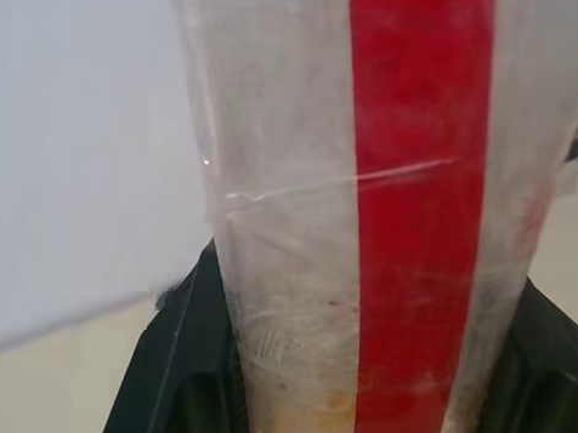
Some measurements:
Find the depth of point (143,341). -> The camera is 6.4 cm from point (143,341).
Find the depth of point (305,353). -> The camera is 6.3 cm from point (305,353).
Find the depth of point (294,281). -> The camera is 6.1 cm from point (294,281).
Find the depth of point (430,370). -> The camera is 6.3 cm from point (430,370).
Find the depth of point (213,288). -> The camera is 6.9 cm from point (213,288).
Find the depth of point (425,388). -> The camera is 6.4 cm from point (425,388).
